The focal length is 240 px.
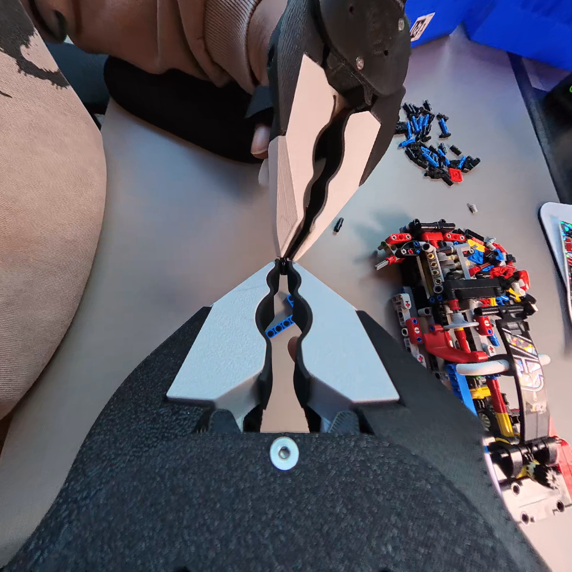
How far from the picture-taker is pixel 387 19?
13.7 centimetres

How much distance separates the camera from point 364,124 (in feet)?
0.479

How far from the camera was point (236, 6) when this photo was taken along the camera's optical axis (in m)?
0.164

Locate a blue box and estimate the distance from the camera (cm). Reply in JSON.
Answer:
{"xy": [511, 28], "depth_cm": 39.4}

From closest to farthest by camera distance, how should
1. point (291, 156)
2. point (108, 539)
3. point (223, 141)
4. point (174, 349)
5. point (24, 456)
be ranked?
point (108, 539)
point (174, 349)
point (291, 156)
point (24, 456)
point (223, 141)

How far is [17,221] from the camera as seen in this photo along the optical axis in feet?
0.459

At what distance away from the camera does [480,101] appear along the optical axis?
370 millimetres

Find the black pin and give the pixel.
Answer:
(283, 268)

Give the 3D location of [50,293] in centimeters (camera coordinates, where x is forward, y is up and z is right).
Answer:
(15.7, -0.5, -15.4)

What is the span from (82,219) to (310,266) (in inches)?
7.33

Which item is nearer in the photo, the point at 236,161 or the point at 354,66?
the point at 354,66

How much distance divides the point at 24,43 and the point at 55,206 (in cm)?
9.9

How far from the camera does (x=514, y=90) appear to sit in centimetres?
40.0

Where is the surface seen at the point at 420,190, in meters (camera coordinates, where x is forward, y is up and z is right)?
(0.290, 0.115, 0.162)

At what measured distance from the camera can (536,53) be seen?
0.432 metres

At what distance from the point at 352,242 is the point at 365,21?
157mm

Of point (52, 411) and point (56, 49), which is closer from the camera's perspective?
point (52, 411)

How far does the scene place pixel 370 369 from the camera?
7.2 cm

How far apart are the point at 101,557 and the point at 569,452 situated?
29.3cm
